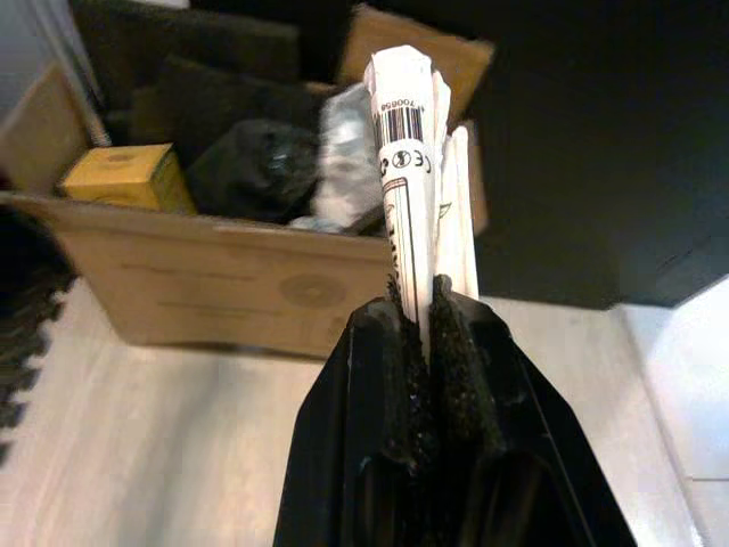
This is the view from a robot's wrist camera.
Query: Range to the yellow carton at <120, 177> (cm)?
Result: 52
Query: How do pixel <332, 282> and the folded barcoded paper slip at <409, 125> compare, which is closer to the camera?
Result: folded barcoded paper slip at <409, 125>
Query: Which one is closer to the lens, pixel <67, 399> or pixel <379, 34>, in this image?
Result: pixel <379, 34>
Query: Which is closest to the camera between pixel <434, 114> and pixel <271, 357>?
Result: pixel <434, 114>
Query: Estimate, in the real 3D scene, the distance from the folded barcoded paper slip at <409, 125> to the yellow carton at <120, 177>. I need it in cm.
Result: 51
